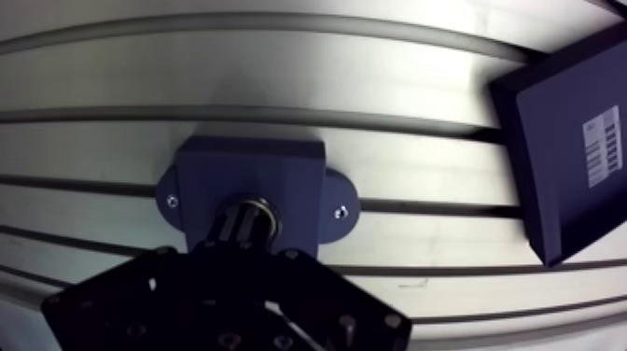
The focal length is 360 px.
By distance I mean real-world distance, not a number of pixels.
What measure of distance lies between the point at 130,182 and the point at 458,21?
21.2cm

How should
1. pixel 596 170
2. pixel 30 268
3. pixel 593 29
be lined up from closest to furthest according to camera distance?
pixel 593 29, pixel 596 170, pixel 30 268

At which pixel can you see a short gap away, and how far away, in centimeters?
(494,212), 21.6 centimeters

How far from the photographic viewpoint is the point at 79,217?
218 millimetres

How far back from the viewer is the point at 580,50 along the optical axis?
5.76 inches

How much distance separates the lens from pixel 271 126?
189 mm

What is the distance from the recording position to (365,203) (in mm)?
215

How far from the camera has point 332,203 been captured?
197 millimetres

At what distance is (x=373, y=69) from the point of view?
17.4 centimetres

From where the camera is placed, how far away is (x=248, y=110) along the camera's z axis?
0.623ft

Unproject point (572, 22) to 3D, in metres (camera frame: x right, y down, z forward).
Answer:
(0.156, -0.096, 0.154)

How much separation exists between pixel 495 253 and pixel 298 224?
0.145m

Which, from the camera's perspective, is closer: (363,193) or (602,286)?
(363,193)

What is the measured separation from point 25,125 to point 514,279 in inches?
14.76

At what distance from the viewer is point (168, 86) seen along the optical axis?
0.178 meters

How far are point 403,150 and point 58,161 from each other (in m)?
0.222

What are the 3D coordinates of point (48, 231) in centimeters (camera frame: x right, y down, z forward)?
(-20.6, 3.7, 22.4)

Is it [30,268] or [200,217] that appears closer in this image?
[200,217]
